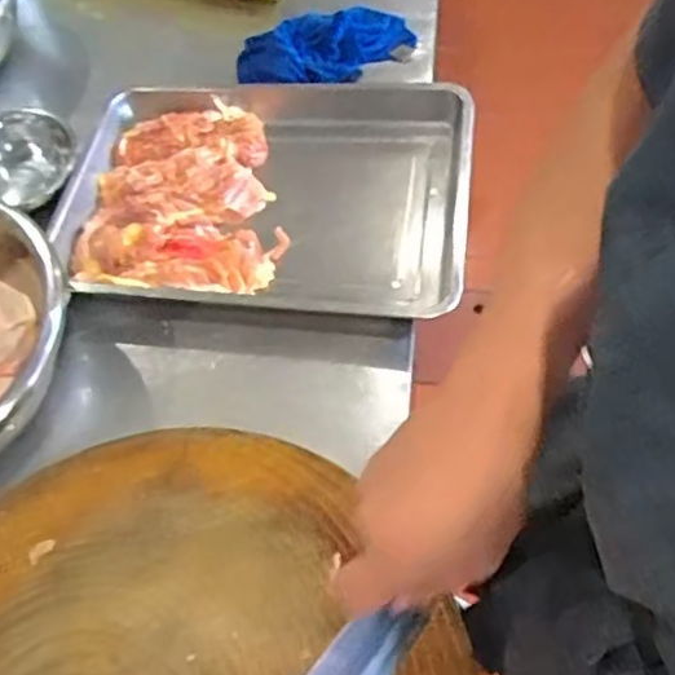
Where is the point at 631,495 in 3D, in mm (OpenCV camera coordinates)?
(107, 57, 274)

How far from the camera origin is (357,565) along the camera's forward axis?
0.402 meters

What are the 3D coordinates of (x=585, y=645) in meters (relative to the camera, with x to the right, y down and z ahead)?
(0.133, 0.165, 0.409)

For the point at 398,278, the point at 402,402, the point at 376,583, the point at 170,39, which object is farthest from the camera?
the point at 170,39

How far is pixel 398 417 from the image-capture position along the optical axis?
0.790m

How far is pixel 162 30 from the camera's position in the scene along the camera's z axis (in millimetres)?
1172

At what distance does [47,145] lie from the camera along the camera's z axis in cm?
103.1

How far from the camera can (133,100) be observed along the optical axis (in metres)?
1.005

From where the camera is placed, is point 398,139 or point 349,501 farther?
point 398,139

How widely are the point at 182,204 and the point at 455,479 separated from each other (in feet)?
2.099

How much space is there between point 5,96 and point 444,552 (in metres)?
1.053

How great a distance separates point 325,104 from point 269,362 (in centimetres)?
35.8

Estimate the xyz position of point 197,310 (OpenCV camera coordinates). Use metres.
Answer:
(-0.161, -0.031, 0.863)

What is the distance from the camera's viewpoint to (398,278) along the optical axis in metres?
0.870

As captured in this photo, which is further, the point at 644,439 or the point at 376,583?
the point at 376,583

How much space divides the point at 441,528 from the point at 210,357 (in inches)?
19.26

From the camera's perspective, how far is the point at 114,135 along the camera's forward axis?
100.8 centimetres

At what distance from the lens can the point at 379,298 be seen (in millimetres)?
854

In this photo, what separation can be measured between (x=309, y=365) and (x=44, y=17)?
794 millimetres

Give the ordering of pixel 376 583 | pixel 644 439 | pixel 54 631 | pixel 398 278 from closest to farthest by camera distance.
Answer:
pixel 644 439 < pixel 376 583 < pixel 54 631 < pixel 398 278

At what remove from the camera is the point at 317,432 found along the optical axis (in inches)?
31.33

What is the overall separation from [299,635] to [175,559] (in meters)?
0.118

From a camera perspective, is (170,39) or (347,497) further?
(170,39)
